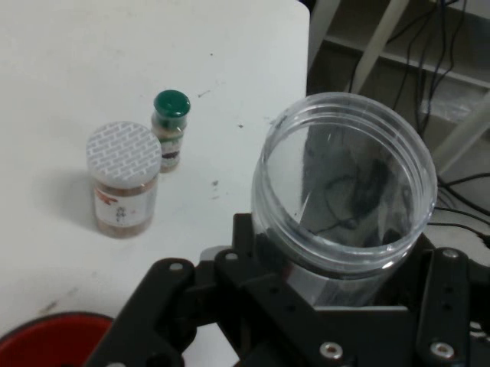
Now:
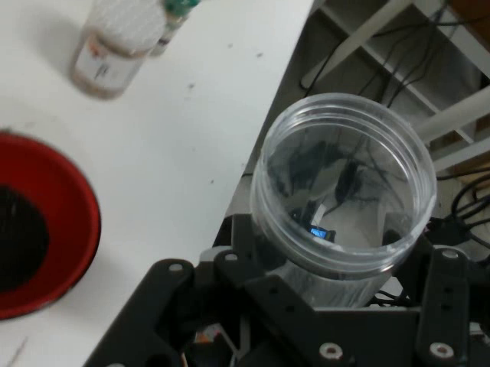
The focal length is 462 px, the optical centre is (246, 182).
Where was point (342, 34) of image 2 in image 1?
[357, 53]
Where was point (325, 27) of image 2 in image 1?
[337, 53]
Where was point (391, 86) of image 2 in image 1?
[428, 79]
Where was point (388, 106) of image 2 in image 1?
[433, 100]
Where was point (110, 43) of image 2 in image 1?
[115, 187]
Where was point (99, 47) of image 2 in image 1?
[108, 194]
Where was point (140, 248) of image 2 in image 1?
out of view
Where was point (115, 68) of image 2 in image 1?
[130, 206]
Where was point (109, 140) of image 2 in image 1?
hidden
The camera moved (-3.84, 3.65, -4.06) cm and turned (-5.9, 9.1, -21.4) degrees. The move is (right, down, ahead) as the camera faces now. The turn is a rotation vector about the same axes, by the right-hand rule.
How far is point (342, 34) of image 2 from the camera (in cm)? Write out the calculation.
Match in image 1: (357, 53)
Lens distortion: small
Without the rotation = (357, 53) rotated by (5.9, -9.1, 21.4) degrees = (333, 43)
Shift in x = 333 - 342 = -9 px, too small to triangulate
Depth ≈ 163.0 cm
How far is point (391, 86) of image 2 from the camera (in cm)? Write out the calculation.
Match in image 1: (428, 79)
Lens distortion: small
Without the rotation = (428, 79) rotated by (5.9, -9.1, 21.4) degrees = (384, 95)
Shift in y = 95 - 86 = 9 px, too small to triangulate
Depth ≈ 161.2 cm
